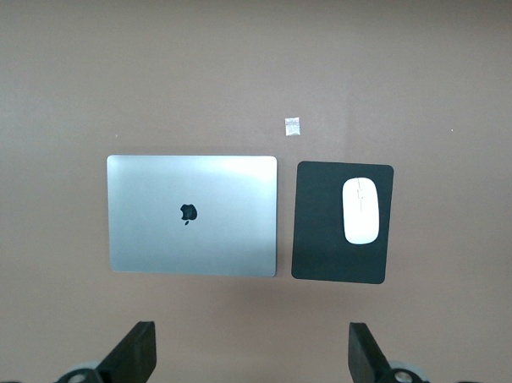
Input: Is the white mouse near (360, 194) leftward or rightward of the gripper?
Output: The white mouse near (360, 194)? right.
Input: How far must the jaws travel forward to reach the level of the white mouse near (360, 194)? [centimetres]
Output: Around 38.2 centimetres to go.
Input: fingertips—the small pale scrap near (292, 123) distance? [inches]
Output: The gap is 17.5 inches.
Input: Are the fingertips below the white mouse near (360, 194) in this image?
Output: Yes.
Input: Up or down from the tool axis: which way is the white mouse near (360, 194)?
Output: It's up in the gripper's frame.
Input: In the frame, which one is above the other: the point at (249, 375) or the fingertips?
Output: In the frame, the fingertips are above the point at (249, 375).
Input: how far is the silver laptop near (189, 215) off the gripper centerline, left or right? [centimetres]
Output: Should be 13.9 centimetres left.
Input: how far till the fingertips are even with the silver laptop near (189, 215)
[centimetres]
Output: About 41.6 centimetres.
